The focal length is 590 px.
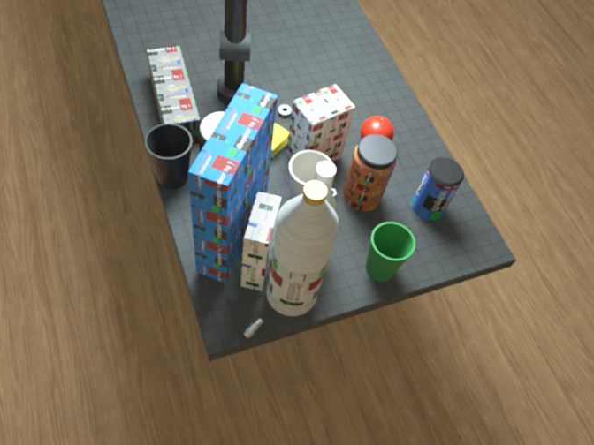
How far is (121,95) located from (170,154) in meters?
1.226

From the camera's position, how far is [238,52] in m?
1.122

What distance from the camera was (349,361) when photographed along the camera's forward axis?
5.747ft

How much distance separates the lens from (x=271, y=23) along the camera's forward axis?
4.563ft

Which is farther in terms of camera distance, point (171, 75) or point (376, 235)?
point (171, 75)

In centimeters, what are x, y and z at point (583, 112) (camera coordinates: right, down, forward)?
(120.5, -46.2, 243.8)

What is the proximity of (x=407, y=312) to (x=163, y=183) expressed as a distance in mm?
1037

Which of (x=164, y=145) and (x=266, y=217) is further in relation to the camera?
(x=164, y=145)

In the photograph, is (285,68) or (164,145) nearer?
(164,145)

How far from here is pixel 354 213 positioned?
3.693 feet

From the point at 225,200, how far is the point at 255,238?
3.92 inches

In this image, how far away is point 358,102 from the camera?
4.210ft

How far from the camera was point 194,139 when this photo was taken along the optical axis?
3.808ft

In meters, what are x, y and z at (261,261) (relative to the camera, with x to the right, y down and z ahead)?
(-0.057, 0.062, 0.930)

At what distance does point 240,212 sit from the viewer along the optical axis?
0.918 metres

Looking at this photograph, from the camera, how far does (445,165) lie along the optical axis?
1055 millimetres

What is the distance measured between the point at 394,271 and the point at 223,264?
29.6 centimetres
